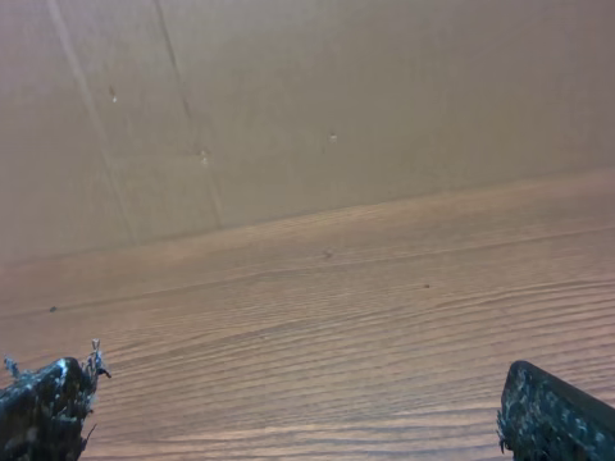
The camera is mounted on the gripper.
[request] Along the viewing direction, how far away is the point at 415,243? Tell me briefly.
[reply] The distance between the lens and the point at 415,243 is 0.503 metres.
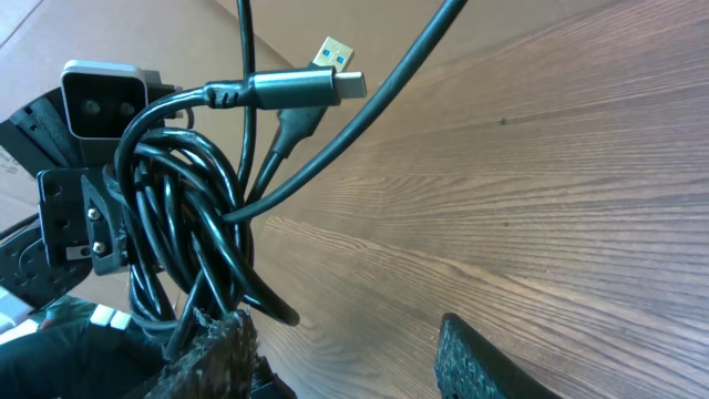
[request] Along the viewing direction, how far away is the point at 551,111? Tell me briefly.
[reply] The distance between the lens and the point at 551,111 is 0.442 metres.
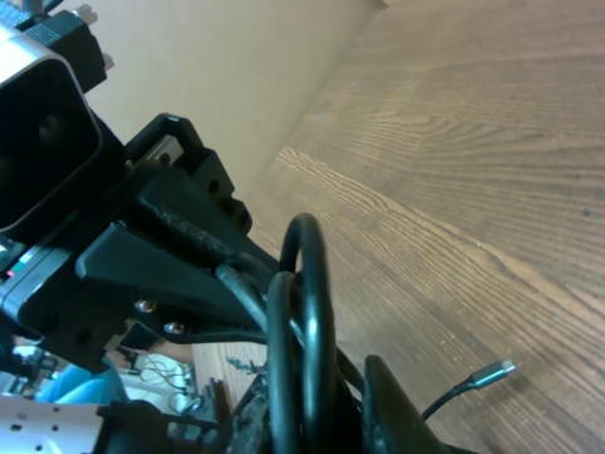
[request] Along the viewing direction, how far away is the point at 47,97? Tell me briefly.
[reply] The distance between the lens and the point at 47,97 is 0.110 metres.
